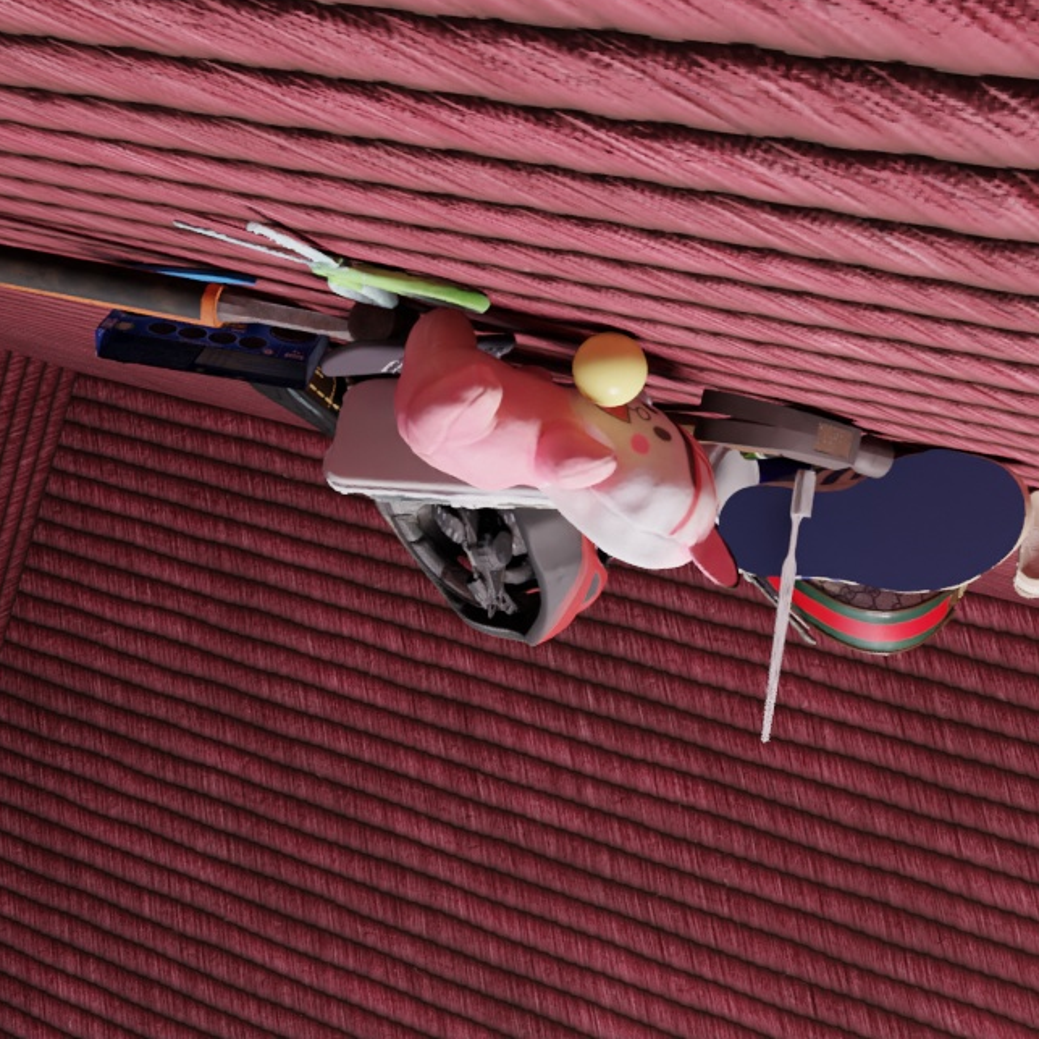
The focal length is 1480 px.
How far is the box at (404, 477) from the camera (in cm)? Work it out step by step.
Opposite edges: (325, 479), (551, 502)
Real size across the line of sight: about 14.9 cm
Size in pixels = sqrt((551 - 325)^2 + (502 - 479)^2) = 227 px
Distance from the camera = focal length * real size / size in pixels = 1480 * 14.9 / 227 = 97.1 cm
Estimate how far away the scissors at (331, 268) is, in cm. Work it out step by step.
Opposite edges: (204, 228), (477, 312)
Real size across the line of sight: about 15.3 cm
Size in pixels = sqrt((477 - 204)^2 + (312 - 228)^2) = 286 px
Distance from the camera = focal length * real size / size in pixels = 1480 * 15.3 / 286 = 79.2 cm
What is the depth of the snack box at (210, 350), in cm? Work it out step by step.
Opposite edges: (94, 330), (318, 366)
Real size across the line of sight: about 16.1 cm
Size in pixels = sqrt((318 - 94)^2 + (366 - 330)^2) = 227 px
Distance from the camera = focal length * real size / size in pixels = 1480 * 16.1 / 227 = 105.0 cm
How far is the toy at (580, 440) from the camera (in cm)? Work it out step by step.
Opposite edges: (394, 392), (732, 560)
Real size across the line of sight: about 21.6 cm
Size in pixels = sqrt((732 - 394)^2 + (560 - 392)^2) = 377 px
Distance from the camera = focal length * real size / size in pixels = 1480 * 21.6 / 377 = 84.8 cm
